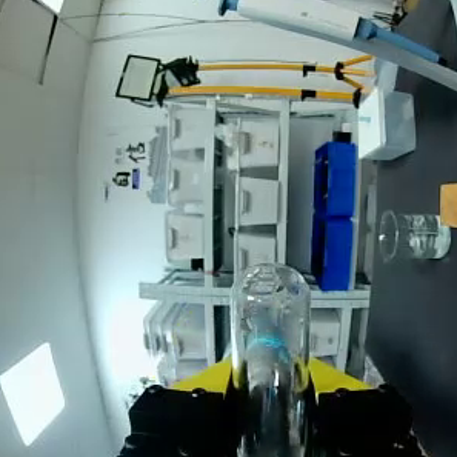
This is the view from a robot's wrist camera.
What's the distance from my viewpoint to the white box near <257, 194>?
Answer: Around 1.7 metres.
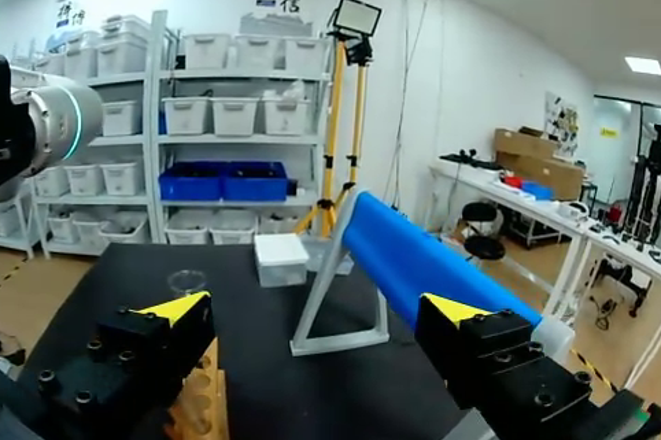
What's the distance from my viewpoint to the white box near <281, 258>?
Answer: Around 0.6 metres.
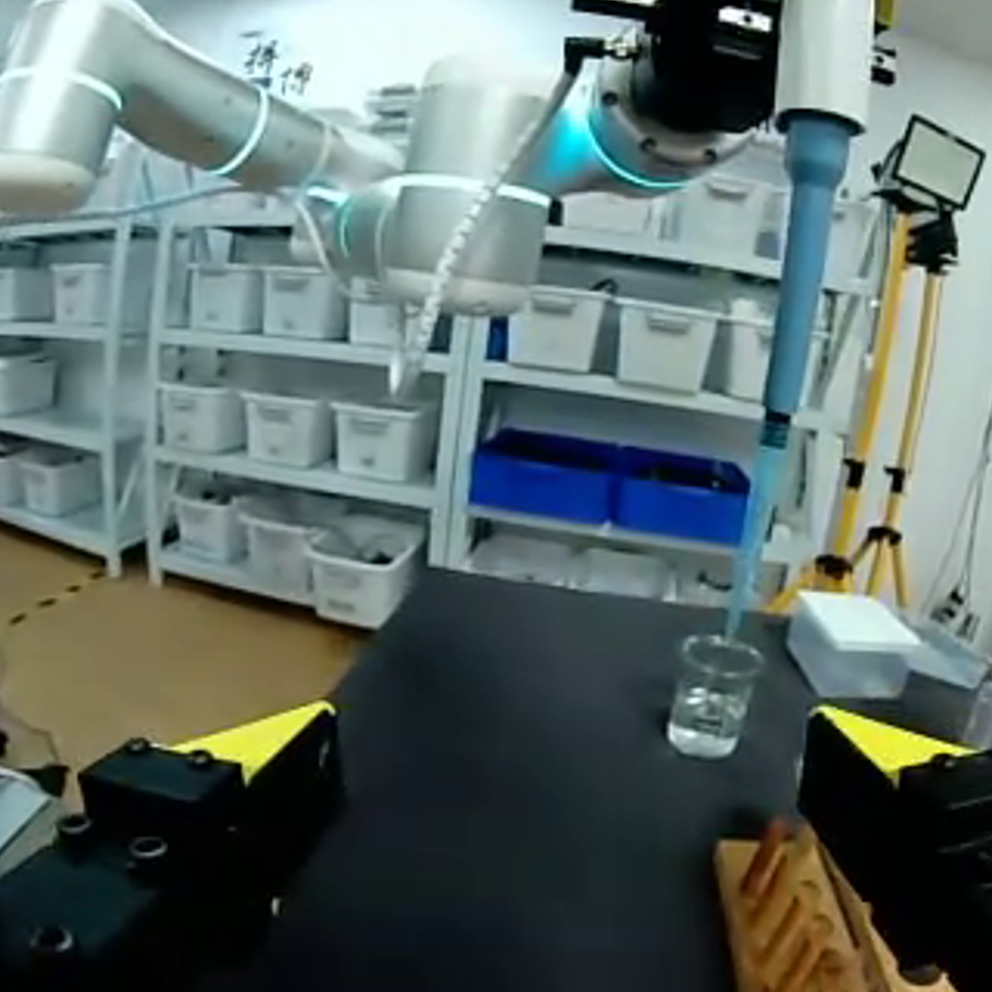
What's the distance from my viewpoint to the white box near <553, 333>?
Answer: Around 1.8 metres.
